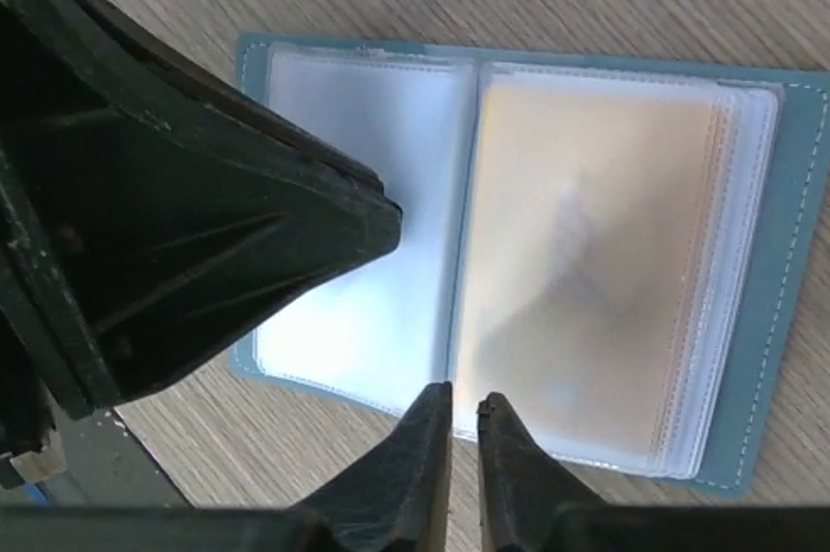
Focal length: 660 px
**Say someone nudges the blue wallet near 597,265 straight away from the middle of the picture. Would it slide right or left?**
Right.

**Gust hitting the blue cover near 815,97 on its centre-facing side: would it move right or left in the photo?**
Right.

